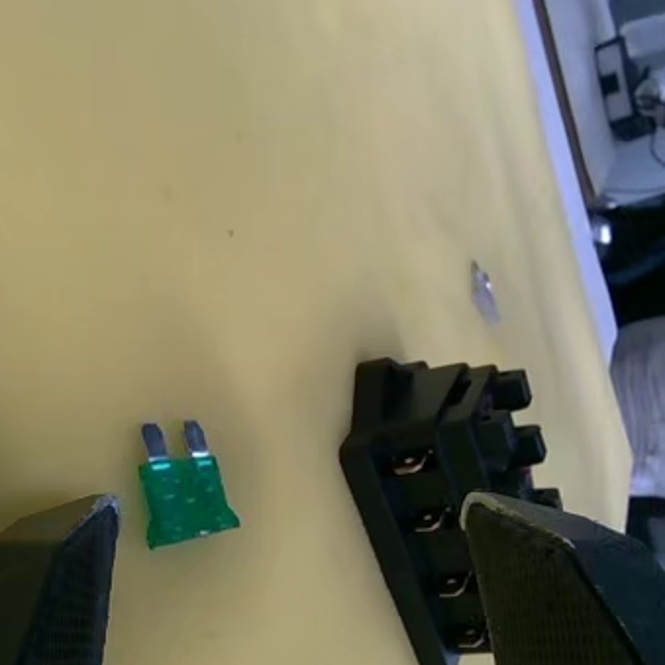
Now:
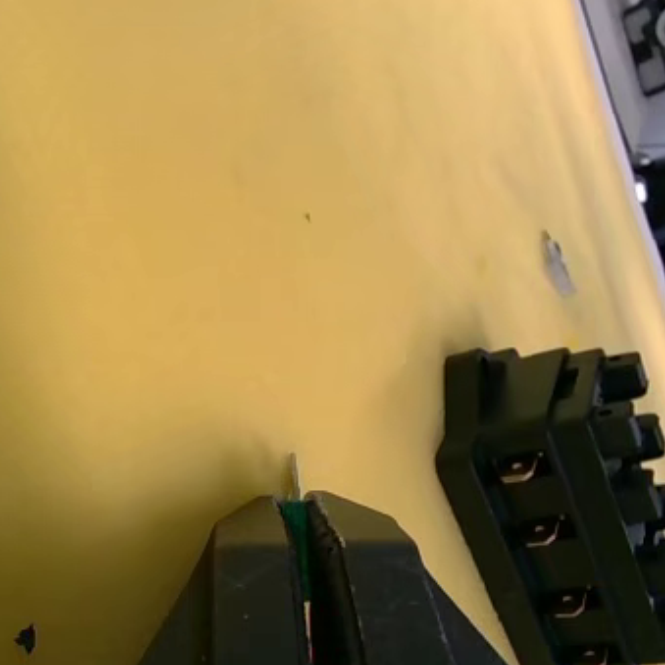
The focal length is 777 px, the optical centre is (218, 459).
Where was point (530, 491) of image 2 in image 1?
[420, 483]
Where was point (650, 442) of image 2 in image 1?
[529, 448]
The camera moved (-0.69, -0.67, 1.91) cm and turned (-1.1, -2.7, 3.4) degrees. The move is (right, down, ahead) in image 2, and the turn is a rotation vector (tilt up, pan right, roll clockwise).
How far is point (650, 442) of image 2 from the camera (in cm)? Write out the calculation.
Match in image 1: (529, 448)
Lens distortion: small
Without the rotation = (529, 448) rotated by (1.1, 2.7, -3.4) degrees = (571, 413)
Parallax in x = 571 - 650 = -79 px
Pixels from centre = 571 - 218 = 353 px
Depth = (focal length * move right - pixels from centre * move ahead) / parallax = (777 * (-0.69) - 353 * 1.91) / (-79) = (-536.13 - 674.23) / (-79) = -1210.36 / (-79) = 15.3 cm
